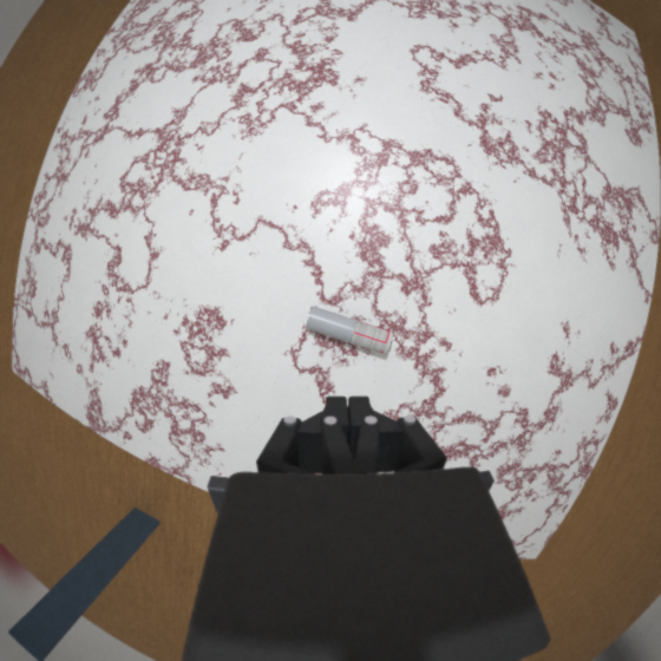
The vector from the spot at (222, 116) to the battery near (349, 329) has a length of 0.233 meters.
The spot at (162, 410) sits 0.279 meters from the camera.
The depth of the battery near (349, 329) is 0.235 meters.
